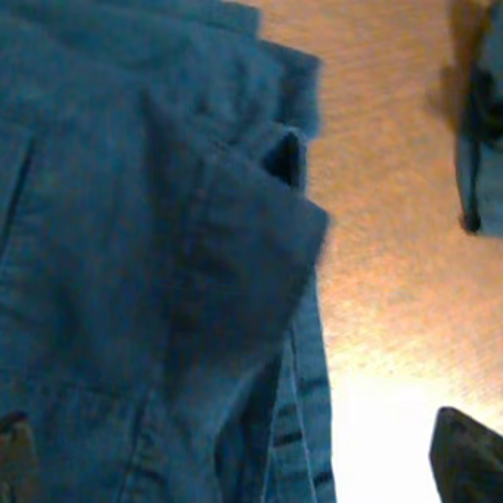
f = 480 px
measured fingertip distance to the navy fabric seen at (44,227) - 125 mm
